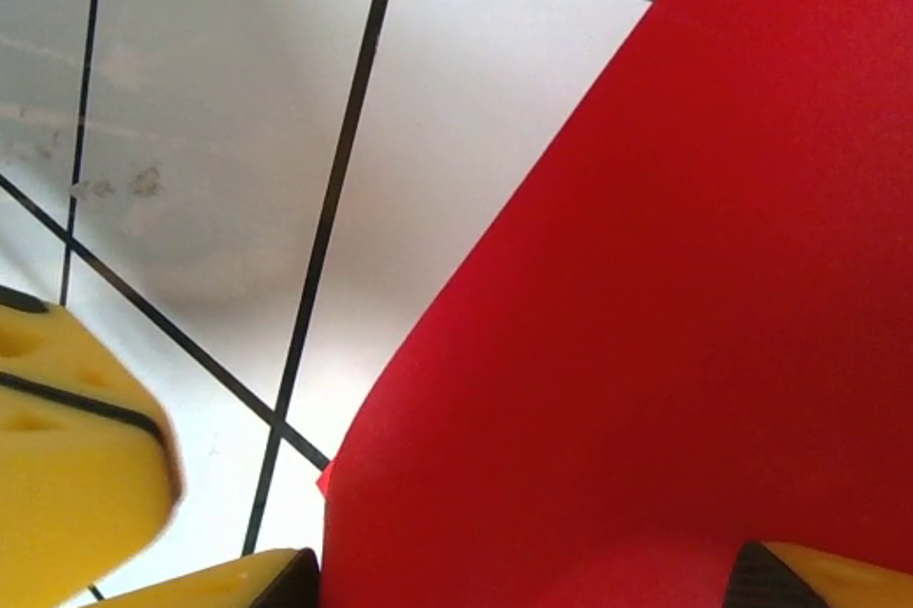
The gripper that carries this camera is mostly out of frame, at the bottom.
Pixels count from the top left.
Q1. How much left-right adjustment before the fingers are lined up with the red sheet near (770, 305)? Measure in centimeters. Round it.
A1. For the red sheet near (770, 305): 3 centimeters right.

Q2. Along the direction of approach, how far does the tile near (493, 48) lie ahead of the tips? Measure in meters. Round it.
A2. Close to 0.05 meters.

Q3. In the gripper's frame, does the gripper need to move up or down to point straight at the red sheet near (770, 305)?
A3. Shift up.

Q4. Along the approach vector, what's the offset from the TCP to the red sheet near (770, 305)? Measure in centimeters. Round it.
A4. Around 1 centimeter forward.

